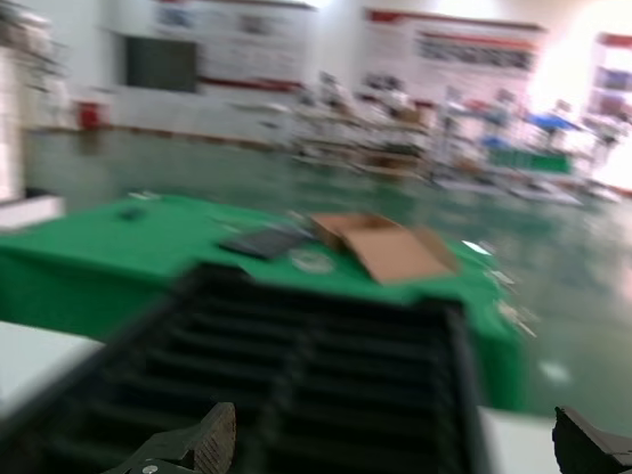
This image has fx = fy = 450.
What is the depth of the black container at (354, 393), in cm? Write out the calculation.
Real size ~ 35.2 cm
Edges: (62, 379), (476, 379)
Size in pixels = 476 - 62 = 414 px
Distance = focal length * real size / size in pixels = 450 * 35.2 / 414 = 38.3 cm
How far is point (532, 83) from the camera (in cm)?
700.5
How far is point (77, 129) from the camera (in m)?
7.285
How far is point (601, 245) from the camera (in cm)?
489.4
